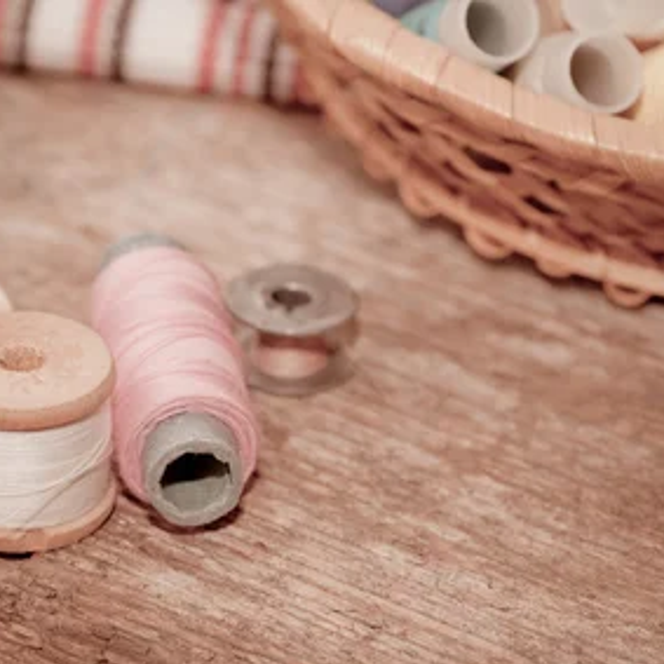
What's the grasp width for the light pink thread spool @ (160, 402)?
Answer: roughly 0.8 inches
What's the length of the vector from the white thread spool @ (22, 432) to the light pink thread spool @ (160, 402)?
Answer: roughly 1.0 inches
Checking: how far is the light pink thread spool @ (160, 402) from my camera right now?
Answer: roughly 12.5 inches
